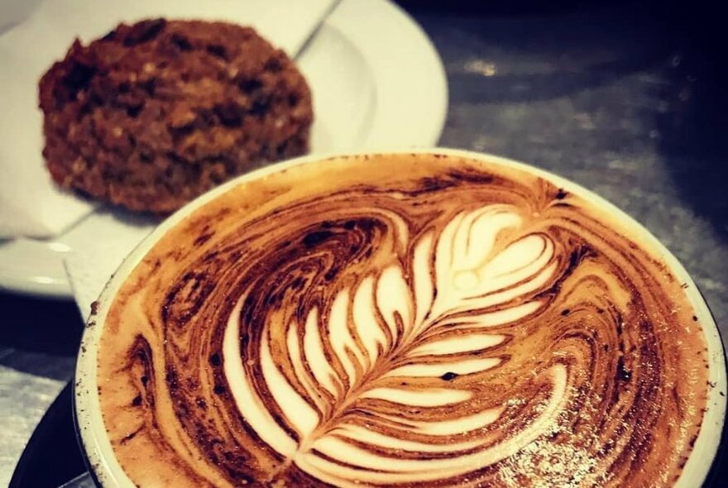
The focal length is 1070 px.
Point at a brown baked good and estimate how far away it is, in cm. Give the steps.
Position in the image: (170, 111)
Edge pixels: (44, 131), (309, 91)
Span in the image = √((309 − 44)² + (131 − 91)²) = 268 px
True span ≈ 7.2 cm
Depth = focal length × true span ÷ span in the image = 1070 × 7.2 ÷ 268 = 28.7 cm
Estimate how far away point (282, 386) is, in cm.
20.4
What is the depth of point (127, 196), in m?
0.285
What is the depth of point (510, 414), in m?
0.199
